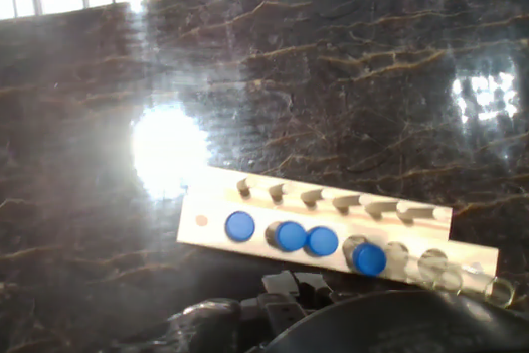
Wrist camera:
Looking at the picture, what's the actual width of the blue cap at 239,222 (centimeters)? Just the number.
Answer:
2.0
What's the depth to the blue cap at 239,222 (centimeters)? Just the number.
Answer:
30.7
